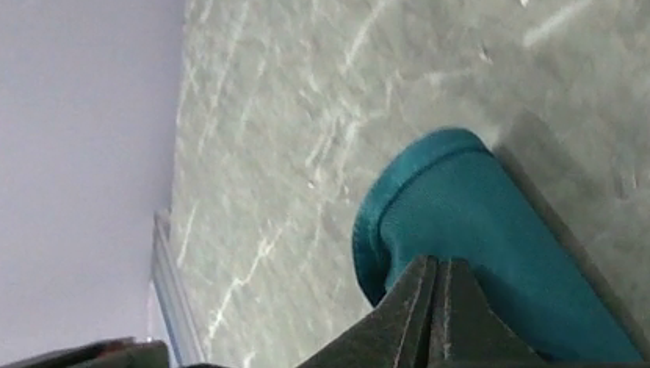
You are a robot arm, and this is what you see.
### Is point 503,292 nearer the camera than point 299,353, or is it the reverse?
Point 503,292

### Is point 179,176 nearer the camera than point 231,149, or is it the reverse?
Point 231,149

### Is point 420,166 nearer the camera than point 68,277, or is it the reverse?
Point 420,166

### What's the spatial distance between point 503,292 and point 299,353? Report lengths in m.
0.20 metres

